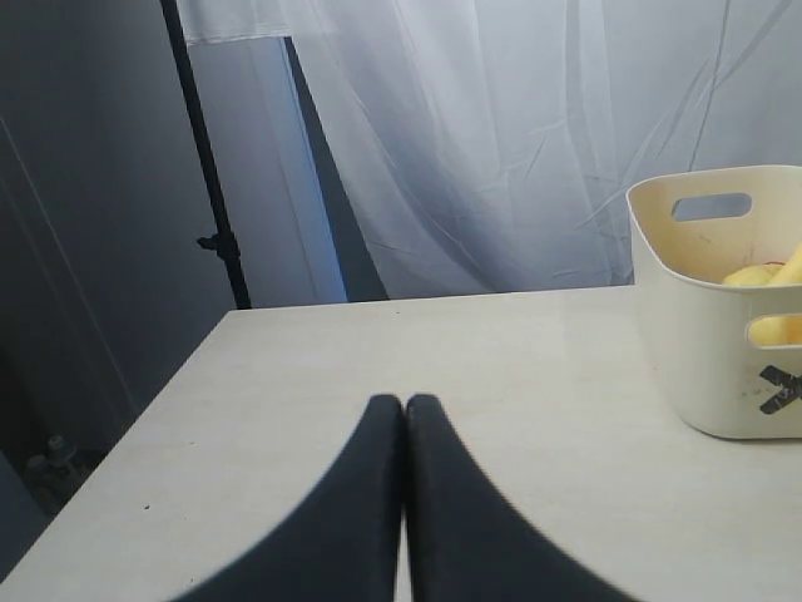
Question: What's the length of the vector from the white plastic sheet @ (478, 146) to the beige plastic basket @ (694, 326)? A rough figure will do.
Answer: About 50 cm

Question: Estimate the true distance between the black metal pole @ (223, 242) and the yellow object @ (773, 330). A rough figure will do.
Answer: About 70 cm

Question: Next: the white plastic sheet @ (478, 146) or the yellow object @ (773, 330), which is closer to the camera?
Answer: The yellow object

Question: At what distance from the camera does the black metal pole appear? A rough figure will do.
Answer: About 92 cm

